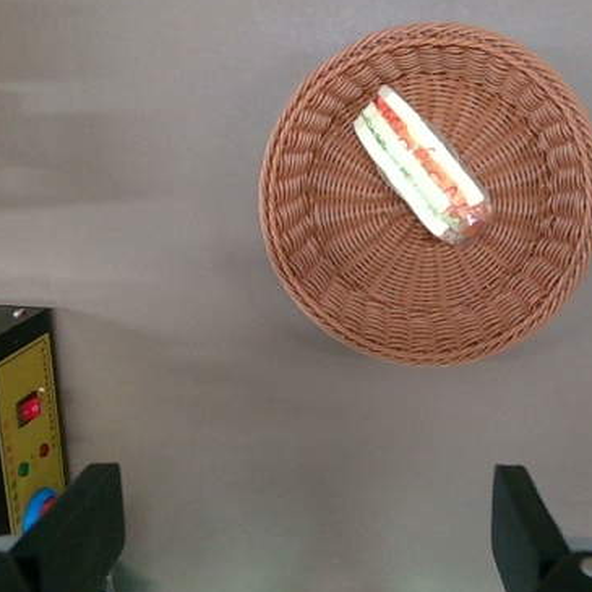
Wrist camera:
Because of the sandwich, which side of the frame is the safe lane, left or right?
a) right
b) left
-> b
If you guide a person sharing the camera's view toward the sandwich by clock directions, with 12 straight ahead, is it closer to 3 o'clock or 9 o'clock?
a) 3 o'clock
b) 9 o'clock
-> a
